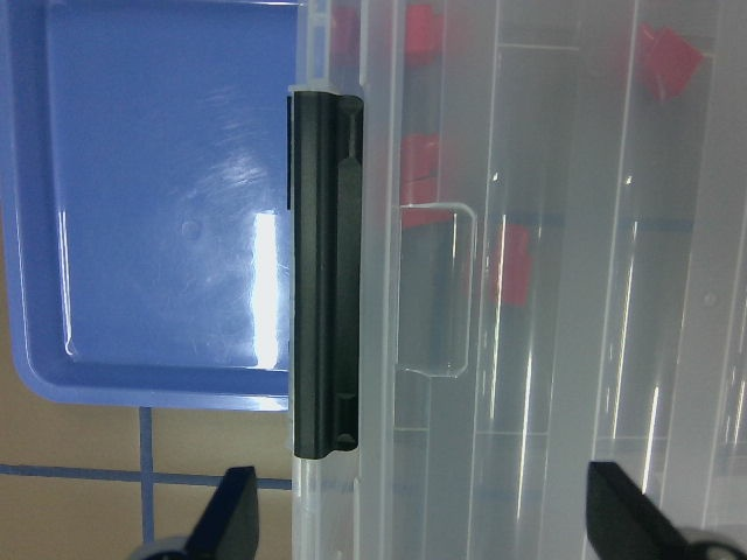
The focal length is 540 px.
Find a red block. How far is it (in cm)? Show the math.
Pixel: (670, 61)
Edge pixels: (638, 43), (688, 82)
Apparent span = √((688 - 638)² + (82 - 43)²) = 63 px
Physical span ≈ 4.6 cm
Distance = focal length · physical span / apparent span = 540 · 4.6 / 63 = 39.4 cm
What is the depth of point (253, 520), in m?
0.143
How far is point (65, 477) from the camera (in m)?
0.453
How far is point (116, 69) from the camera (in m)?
0.394
